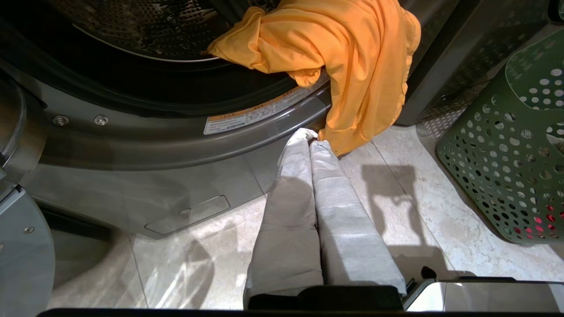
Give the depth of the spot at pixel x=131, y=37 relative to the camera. 0.391 metres, roughly.
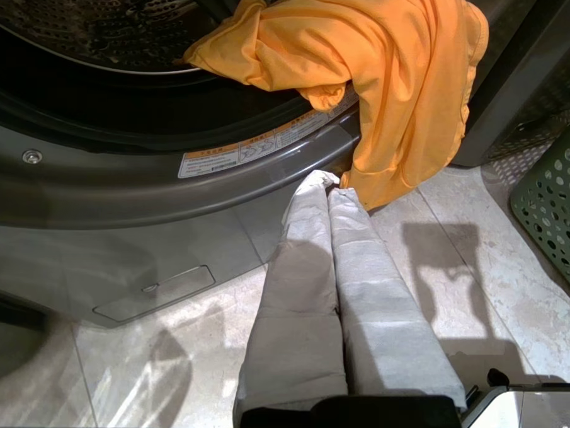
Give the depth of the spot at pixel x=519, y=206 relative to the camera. 0.739 metres, roughly.
